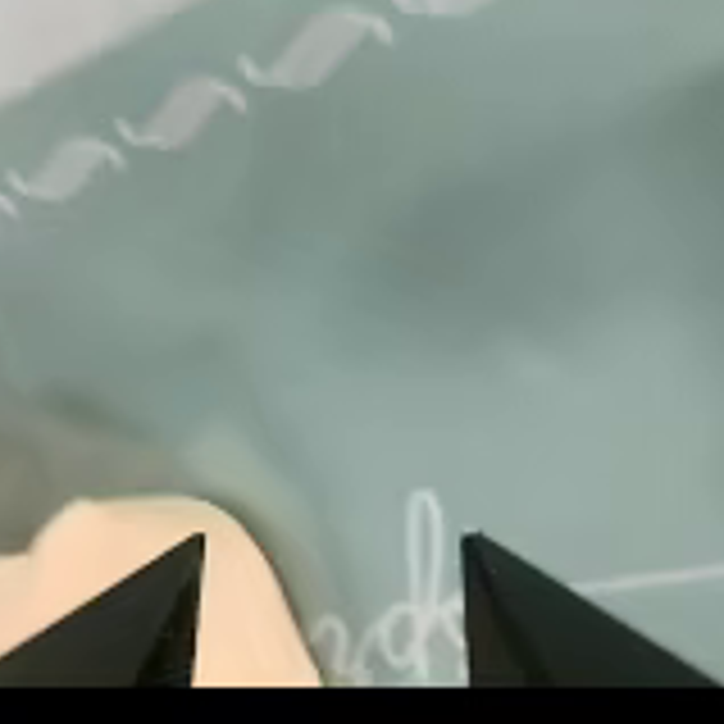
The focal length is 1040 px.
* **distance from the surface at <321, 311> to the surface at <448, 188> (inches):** 1.6
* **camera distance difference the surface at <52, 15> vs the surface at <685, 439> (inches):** 1.3
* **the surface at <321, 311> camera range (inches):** 9.3
